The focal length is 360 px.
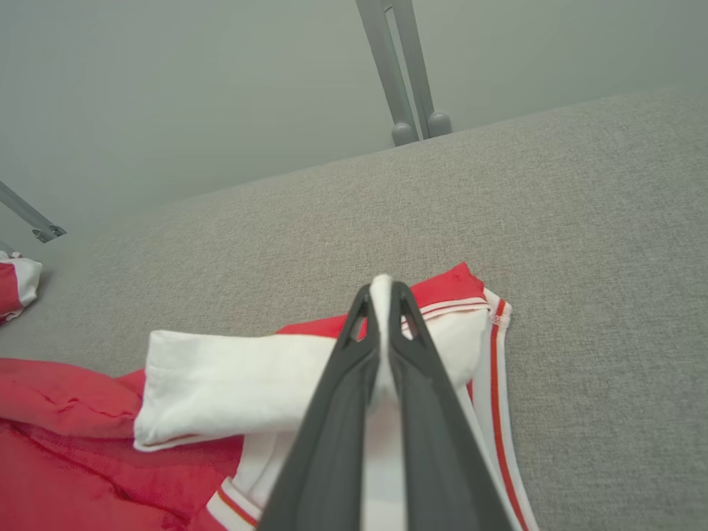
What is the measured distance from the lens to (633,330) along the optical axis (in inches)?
7.00

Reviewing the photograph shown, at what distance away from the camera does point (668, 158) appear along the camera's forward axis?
0.799 ft

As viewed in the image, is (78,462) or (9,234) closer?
(78,462)

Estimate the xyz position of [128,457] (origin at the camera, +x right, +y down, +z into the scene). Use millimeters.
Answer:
(-136, 116, 221)

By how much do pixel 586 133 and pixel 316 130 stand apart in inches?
20.14

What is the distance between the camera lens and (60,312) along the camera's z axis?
38.8 centimetres

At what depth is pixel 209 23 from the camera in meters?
0.583

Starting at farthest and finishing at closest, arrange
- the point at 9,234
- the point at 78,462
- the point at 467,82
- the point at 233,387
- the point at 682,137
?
the point at 9,234 > the point at 467,82 > the point at 682,137 > the point at 78,462 > the point at 233,387

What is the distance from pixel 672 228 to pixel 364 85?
21.34 inches

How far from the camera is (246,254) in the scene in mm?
332

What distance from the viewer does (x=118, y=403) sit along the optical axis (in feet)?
0.616

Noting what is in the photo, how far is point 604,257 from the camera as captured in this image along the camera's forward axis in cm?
20.9

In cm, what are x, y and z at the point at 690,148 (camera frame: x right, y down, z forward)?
(24.4, -8.5, 24.5)

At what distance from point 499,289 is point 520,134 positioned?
0.624 feet

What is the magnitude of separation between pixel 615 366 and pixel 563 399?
0.101 feet

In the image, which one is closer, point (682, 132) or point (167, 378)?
point (167, 378)

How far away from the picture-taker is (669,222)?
209 millimetres

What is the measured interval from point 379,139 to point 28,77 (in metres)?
0.674

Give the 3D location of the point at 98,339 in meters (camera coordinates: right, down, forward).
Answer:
(-0.227, 0.066, 0.328)

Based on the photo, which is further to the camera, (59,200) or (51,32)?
(59,200)

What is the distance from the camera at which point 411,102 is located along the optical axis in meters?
0.649

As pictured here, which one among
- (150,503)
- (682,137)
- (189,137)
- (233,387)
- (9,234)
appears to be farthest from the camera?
(9,234)

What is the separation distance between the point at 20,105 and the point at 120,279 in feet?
2.111
